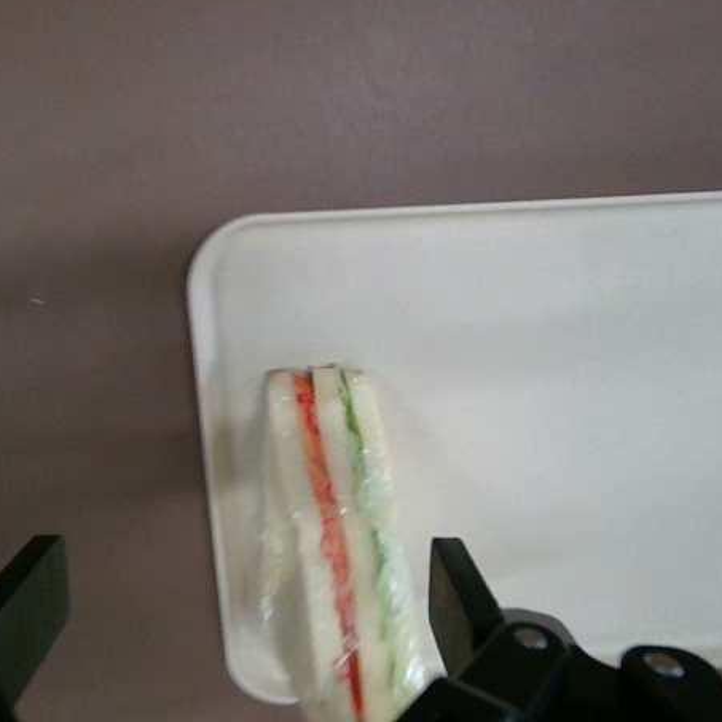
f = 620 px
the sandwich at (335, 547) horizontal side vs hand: Right.
